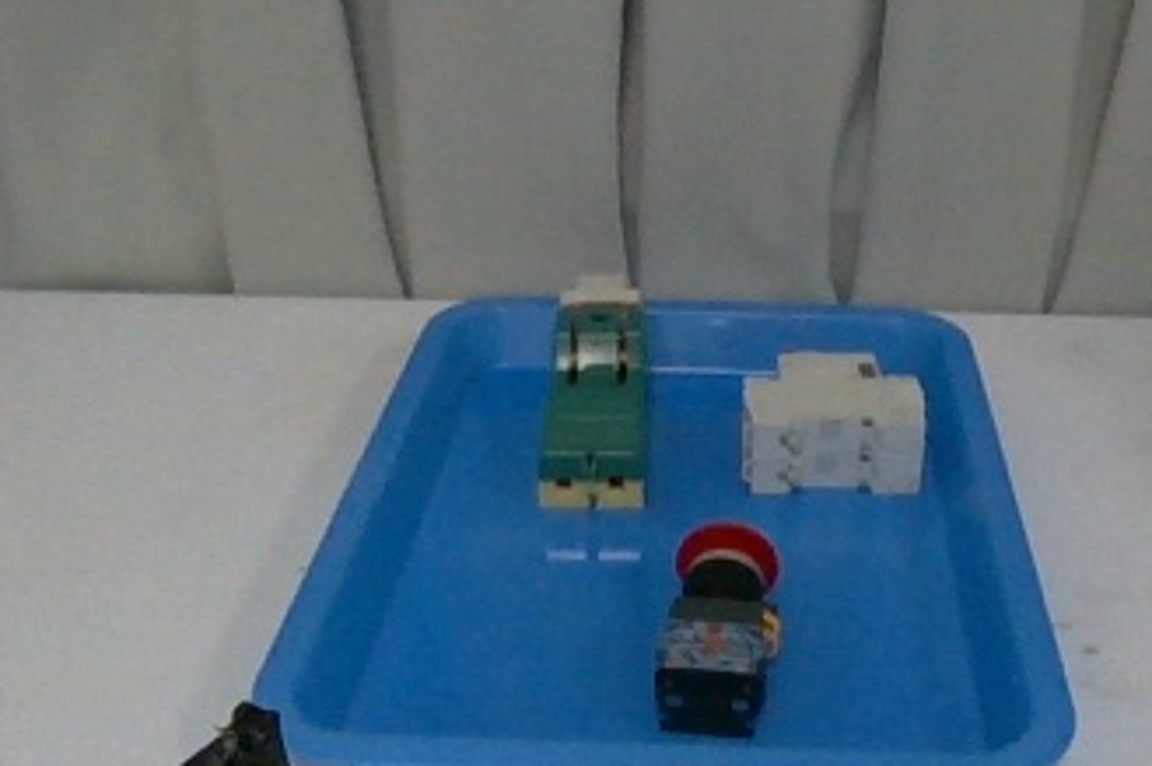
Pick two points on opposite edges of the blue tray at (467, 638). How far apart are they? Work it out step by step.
True size ≈ 26.3 cm
Opposite edges: (328, 534), (1032, 559)
Size in pixels = √((1032 - 328)² + (559 - 534)²) = 704 px
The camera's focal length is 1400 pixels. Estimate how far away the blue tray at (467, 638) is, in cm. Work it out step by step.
Depth = focal length × true size / size in pixels = 1400 × 26.3 / 704 = 52.3 cm
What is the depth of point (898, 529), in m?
0.591
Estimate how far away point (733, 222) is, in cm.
72.5
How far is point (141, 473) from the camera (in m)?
0.618
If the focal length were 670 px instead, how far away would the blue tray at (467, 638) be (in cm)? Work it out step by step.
Depth = focal length × true size / size in pixels = 670 × 26.3 / 704 = 25.0 cm
